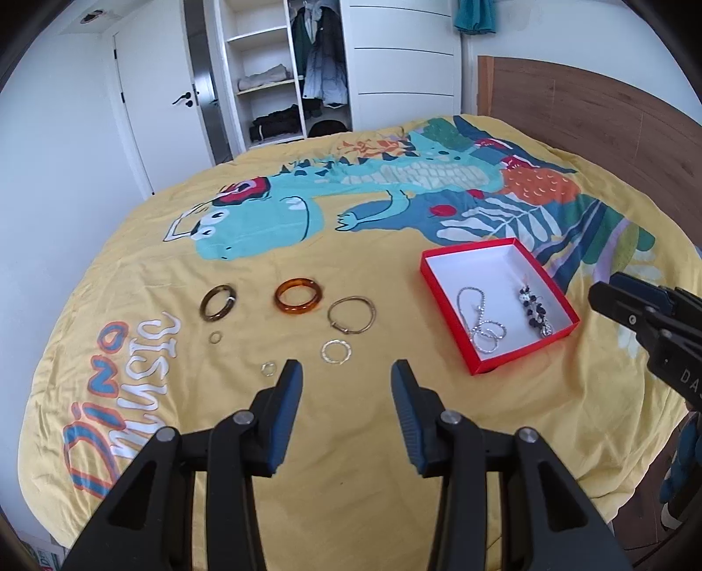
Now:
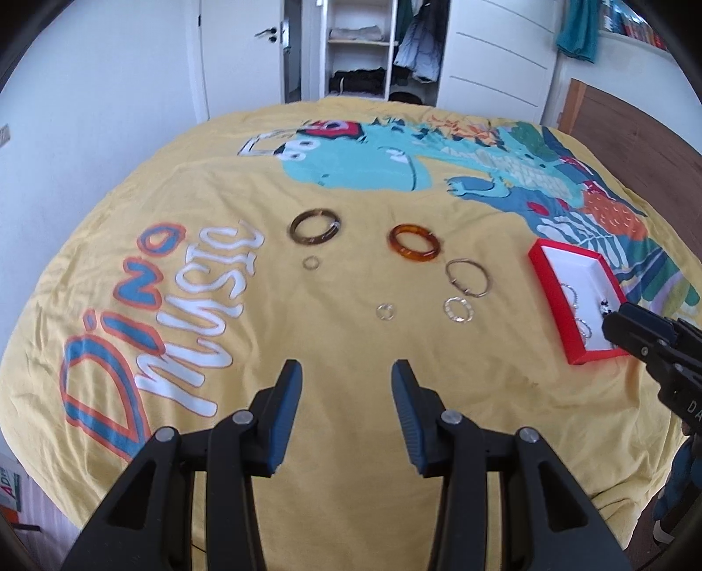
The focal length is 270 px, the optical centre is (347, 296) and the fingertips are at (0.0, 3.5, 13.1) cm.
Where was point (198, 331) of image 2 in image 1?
[143, 408]
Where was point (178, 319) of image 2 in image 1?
[130, 401]
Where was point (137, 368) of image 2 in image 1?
[110, 441]
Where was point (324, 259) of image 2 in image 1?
[224, 332]
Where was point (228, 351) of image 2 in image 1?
[163, 420]
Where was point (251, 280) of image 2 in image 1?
[173, 363]
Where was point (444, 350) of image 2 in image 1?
[317, 395]
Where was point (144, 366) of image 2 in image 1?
[114, 439]
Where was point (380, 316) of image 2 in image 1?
[265, 373]
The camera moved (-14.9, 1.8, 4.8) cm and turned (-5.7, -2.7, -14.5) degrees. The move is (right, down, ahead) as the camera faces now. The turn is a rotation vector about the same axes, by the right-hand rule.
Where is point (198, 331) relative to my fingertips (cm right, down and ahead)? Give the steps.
Match in image 1: (143, 408)
Lens distortion: too large to triangulate
Estimated depth ≈ 26.2 cm
Right of the camera ≈ -16.4 cm
Down from the camera ≈ 3.9 cm
From the fingertips = (right, down, depth) − fingertips = (-16.4, 3.9, 26.2) − (0.0, 3.5, 13.1) = (-16.4, 0.4, 13.1) cm
Between the fingers? no
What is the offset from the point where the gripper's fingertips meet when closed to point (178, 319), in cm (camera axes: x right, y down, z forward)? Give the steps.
Match in image 1: (130, 401)
Lens distortion: too large to triangulate
Estimated depth ≈ 26.8 cm
Right of the camera ≈ -19.6 cm
Down from the camera ≈ 2.7 cm
From the fingertips = (right, down, depth) − fingertips = (-19.6, 2.7, 26.8) − (0.0, 3.5, 13.1) = (-19.6, -0.8, 13.7) cm
Between the fingers? no
